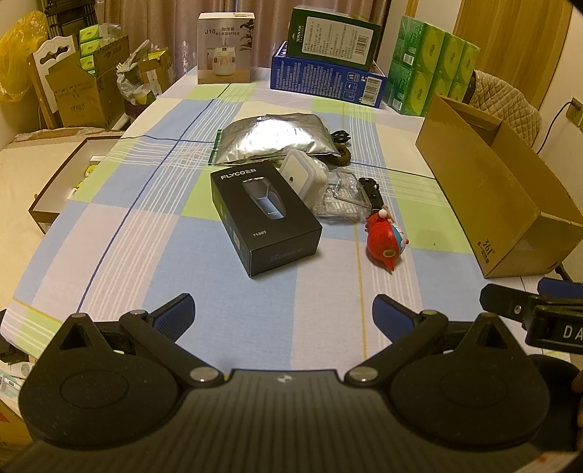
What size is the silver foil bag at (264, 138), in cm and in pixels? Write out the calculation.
Real size ≈ 17.7 cm
Opposite edges: (217, 142), (329, 133)
Size in pixels = √((329 − 217)² + (142 − 133)²) = 112 px
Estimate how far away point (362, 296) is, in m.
0.27
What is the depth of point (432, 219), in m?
0.37
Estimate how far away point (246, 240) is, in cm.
24.9
